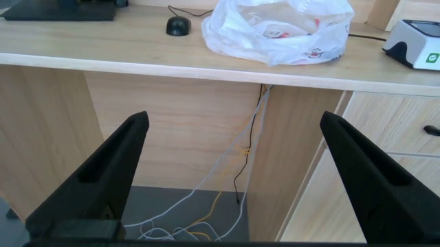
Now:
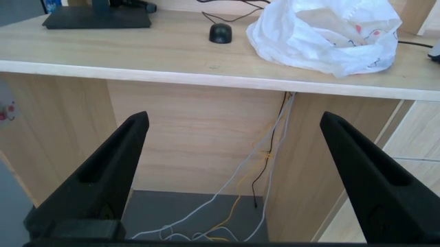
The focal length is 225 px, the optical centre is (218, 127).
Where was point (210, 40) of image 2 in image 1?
[167, 32]
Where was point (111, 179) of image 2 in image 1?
on the gripper
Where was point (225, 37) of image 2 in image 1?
[181, 29]
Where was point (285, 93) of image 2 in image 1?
[261, 88]
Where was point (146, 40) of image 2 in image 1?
[103, 32]
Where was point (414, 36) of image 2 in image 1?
[382, 32]
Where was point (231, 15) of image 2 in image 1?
[201, 10]
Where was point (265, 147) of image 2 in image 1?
[245, 142]
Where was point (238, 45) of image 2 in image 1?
[193, 38]
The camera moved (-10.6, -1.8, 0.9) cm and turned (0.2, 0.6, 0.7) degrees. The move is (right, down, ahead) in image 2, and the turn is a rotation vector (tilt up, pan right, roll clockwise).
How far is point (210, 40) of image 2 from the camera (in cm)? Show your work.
Same point in image 1: (167, 32)
Lens distortion: small
Without the rotation = (167, 32) rotated by (-0.2, -0.6, -0.7) degrees = (163, 33)
Parallax in x = 163 − 210 = -47 px
Pixels from centre = 163 − 218 = -55 px
Depth = (focal length × move right − pixels from centre × move ahead) ÷ parallax = (225 × (-10.6) − (-55) × 0.9) ÷ (-47) = (-2385 − (-49.5)) ÷ (-47) = -2335.5 ÷ (-47) = 49.7 cm
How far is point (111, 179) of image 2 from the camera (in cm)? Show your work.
Same point in image 1: it moves with the camera, so can't triangulate
Estimated depth ≈ 8.5 cm
